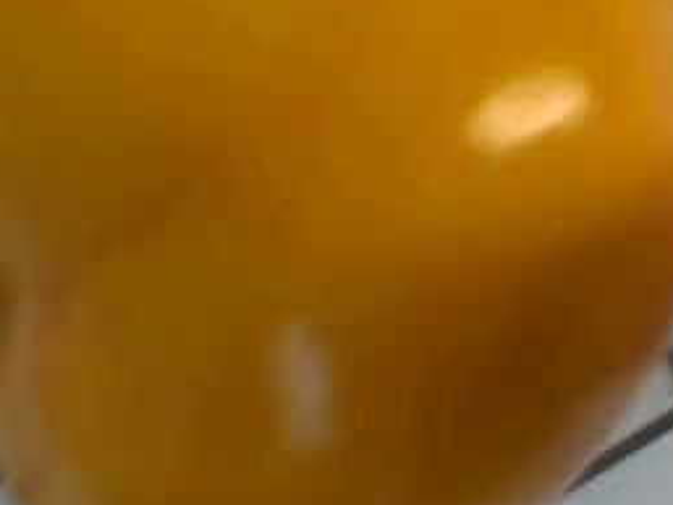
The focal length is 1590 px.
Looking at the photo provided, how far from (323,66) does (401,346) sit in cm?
2.2

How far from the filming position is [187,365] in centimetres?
12.0

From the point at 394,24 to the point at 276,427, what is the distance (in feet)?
0.10

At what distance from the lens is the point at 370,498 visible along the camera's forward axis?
0.12 metres

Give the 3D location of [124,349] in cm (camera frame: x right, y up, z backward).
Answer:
(-1.6, -0.7, -12.1)

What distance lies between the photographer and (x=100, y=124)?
118mm

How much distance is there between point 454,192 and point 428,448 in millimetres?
21

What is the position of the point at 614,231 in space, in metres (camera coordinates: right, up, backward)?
(0.021, 0.002, -0.122)

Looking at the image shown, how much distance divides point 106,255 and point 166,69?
0.01m

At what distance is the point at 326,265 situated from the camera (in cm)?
11.7

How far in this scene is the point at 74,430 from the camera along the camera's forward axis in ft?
0.41

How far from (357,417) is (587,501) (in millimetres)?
93

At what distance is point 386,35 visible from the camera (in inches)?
4.57

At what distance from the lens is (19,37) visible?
0.393ft

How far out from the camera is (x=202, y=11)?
0.12 meters

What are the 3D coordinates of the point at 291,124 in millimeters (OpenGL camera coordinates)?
(-3, 9, -116)

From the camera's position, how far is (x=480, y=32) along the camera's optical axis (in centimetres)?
11.7
